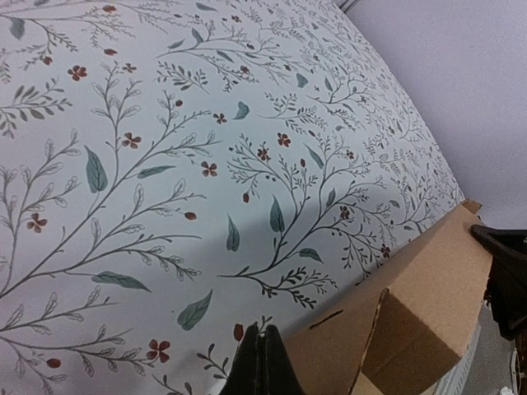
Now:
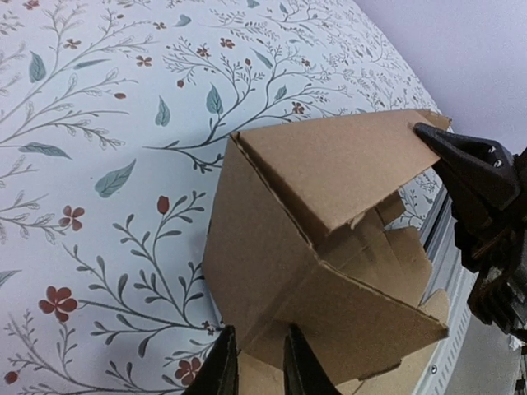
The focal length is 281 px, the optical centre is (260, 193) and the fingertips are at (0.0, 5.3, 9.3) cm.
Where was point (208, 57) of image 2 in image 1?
[268, 160]
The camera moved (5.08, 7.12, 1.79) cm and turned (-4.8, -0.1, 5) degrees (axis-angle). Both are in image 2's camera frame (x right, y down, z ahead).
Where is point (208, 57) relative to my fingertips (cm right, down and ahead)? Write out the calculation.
In image 1: (268, 160)
Lens distortion: too large to triangulate
Depth by eye: about 22.8 cm
Right of the camera: about -4.7 cm
Down from the camera: about -12.2 cm
Offset = (right, down, depth) - fingertips = (-4.7, -12.2, 22.8) - (0.0, 5.3, 9.3) = (-4.7, -17.5, 13.5) cm
If I closed now, would that point be between the fingertips? no
